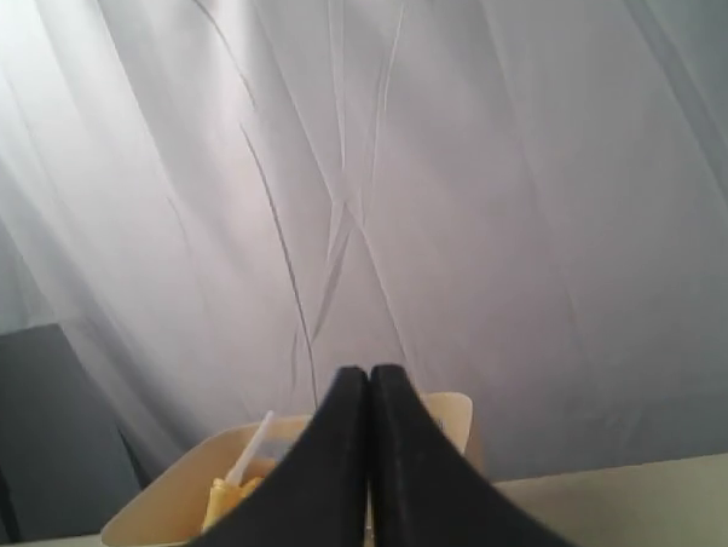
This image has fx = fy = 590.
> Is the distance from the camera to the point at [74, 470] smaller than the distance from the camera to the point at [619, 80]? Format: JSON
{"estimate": false}
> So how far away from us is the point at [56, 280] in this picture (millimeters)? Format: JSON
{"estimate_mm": 1101}
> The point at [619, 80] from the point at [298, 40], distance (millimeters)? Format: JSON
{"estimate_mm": 426}
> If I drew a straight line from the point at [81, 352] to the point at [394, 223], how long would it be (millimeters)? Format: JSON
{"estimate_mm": 673}
